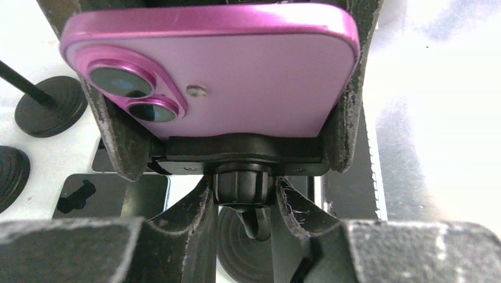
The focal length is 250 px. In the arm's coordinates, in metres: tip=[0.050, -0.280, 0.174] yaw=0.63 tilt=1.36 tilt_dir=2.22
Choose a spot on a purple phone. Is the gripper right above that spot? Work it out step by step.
Purple phone: pixel (212, 70)
Going straight down, the gripper lands at: (248, 172)
Gap right in the picture: about 0.002 m
Gap up in the picture: about -0.009 m, after correcting for the viewing angle (in raw pixels, the point is above the landing spot)
Picture right, in the arm's axes = (cos(yaw), sin(yaw)) = (cos(0.63), sin(0.63)) = (0.808, 0.589)
Picture up, in the arm's axes = (-sin(yaw), cos(yaw)) = (-0.589, 0.808)
Move = gap right * picture right + gap up * picture up = 0.002 * (0.808, 0.589) + (-0.009) * (-0.589, 0.808) = (0.007, -0.006) m
New position = tip + move = (0.050, -0.280) + (0.007, -0.006) = (0.057, -0.286) m
Distance to move = sqrt(0.007^2 + (-0.006)^2) = 0.009 m
Lined up (within 0.02 m)? 0.009 < 0.02, so yes
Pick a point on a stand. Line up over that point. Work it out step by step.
Stand: pixel (51, 107)
Going straight down, the gripper lands at: (248, 172)
Gap right in the picture: about -0.331 m
Gap up in the picture: about 0.179 m
Picture right, in the arm's axes = (cos(yaw), sin(yaw)) = (cos(0.63), sin(0.63)) = (0.808, 0.589)
Picture up, in the arm's axes = (-sin(yaw), cos(yaw)) = (-0.589, 0.808)
Move = gap right * picture right + gap up * picture up = -0.331 * (0.808, 0.589) + 0.179 * (-0.589, 0.808) = (-0.373, -0.050) m
New position = tip + move = (0.050, -0.280) + (-0.373, -0.050) = (-0.323, -0.330) m
Distance to move = sqrt((-0.373)^2 + (-0.050)^2) = 0.376 m
Lined up already (within 0.02 m)? 0.376 >= 0.02, so no
